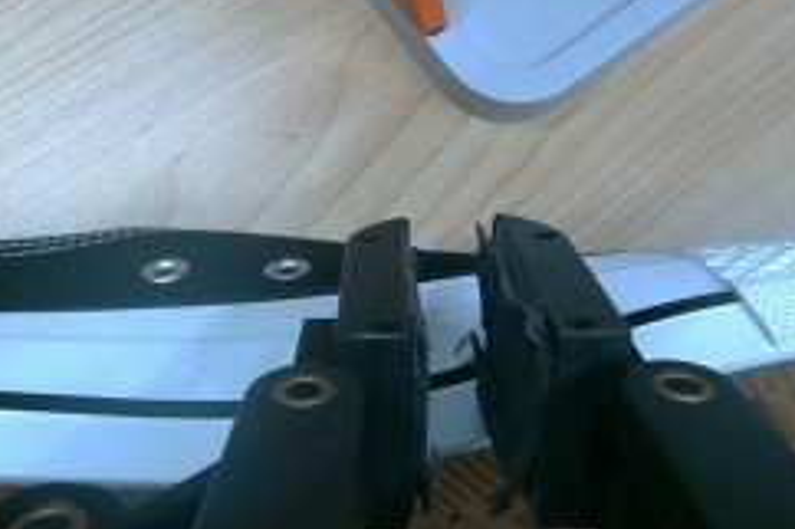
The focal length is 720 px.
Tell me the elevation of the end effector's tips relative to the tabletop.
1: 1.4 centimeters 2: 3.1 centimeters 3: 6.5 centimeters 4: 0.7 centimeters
3
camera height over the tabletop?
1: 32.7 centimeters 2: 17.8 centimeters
2
